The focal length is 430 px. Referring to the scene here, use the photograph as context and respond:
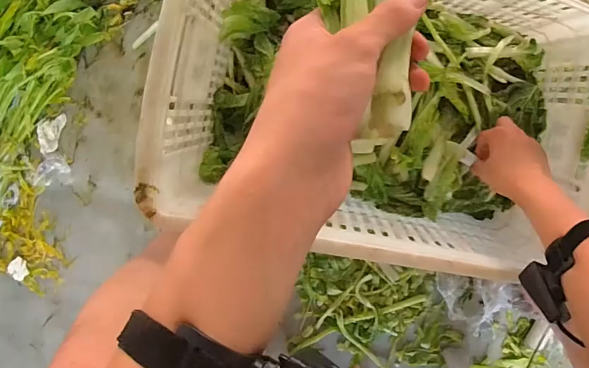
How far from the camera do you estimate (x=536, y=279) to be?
0.39m

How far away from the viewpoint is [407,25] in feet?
0.72

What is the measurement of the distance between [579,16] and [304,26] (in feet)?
1.36

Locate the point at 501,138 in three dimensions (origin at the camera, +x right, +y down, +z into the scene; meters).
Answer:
(0.246, -0.061, 0.480)

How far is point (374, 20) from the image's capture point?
0.685 feet

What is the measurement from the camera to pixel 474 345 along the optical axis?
77.6cm

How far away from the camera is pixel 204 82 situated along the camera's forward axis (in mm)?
590

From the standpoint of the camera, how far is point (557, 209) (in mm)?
394

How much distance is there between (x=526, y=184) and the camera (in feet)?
1.42

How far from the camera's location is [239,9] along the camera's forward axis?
566 mm

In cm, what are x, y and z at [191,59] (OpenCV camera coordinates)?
(-13.2, -15.0, 50.4)

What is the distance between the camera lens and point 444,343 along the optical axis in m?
0.77

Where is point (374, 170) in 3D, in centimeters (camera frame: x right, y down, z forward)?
(11.1, -1.9, 59.6)
